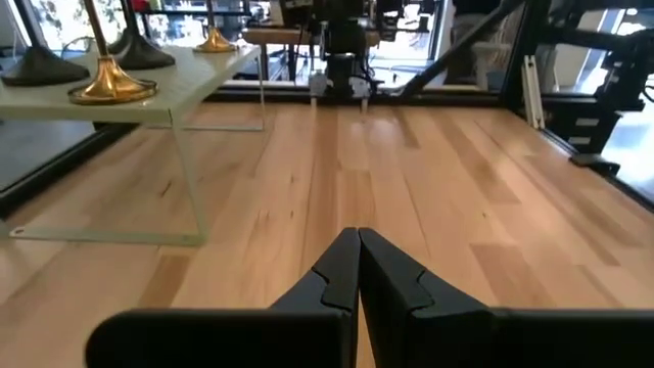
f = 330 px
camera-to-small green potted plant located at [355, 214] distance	not in frame
true distance the point at [213, 274] to the point at [601, 237]	40.0 cm
gold holder (x, y)	[107, 87]
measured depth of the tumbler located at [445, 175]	not in the image
